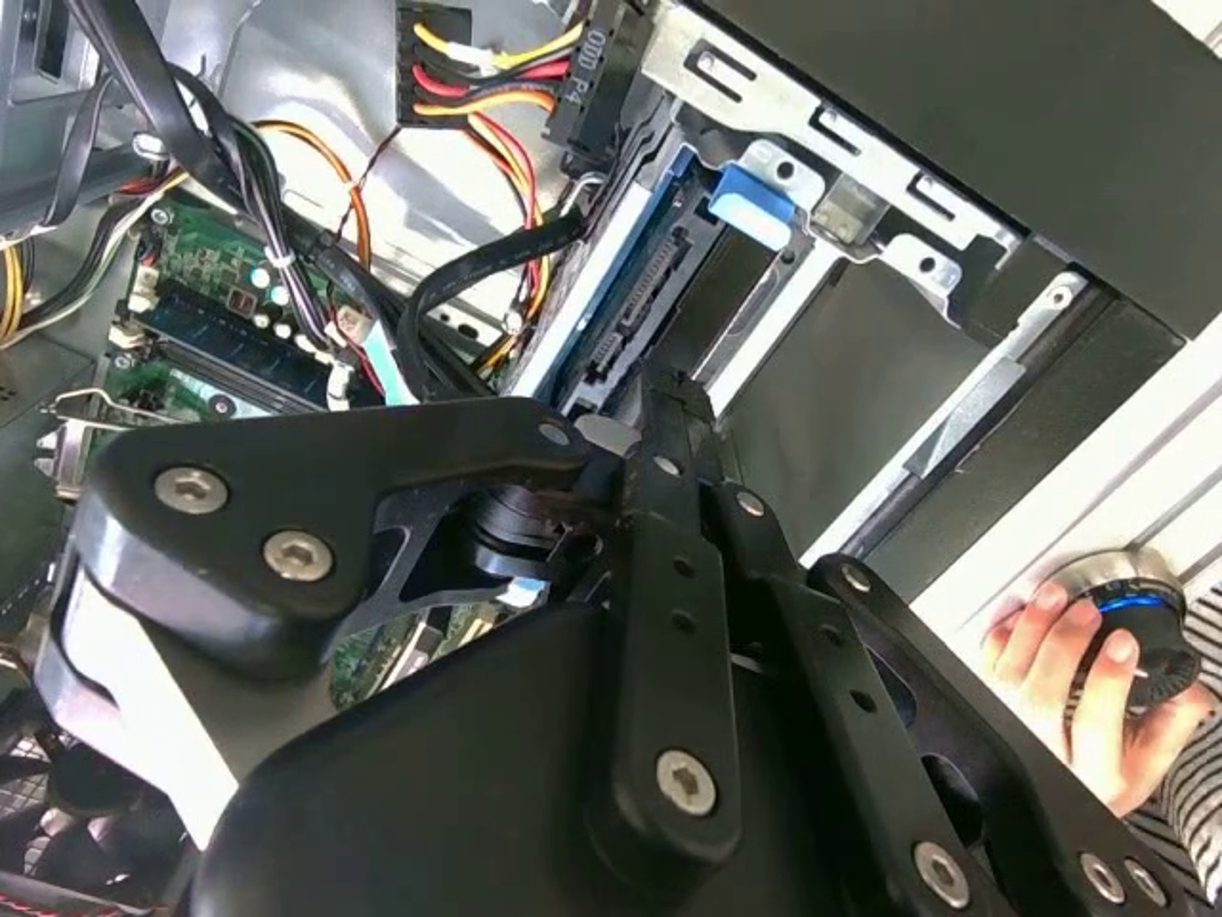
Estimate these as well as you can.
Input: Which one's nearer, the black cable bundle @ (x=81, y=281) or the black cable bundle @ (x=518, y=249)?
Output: the black cable bundle @ (x=518, y=249)
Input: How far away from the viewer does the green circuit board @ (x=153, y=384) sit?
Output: ~33.1 cm
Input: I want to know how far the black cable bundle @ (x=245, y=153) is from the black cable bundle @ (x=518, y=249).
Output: ~9.8 cm
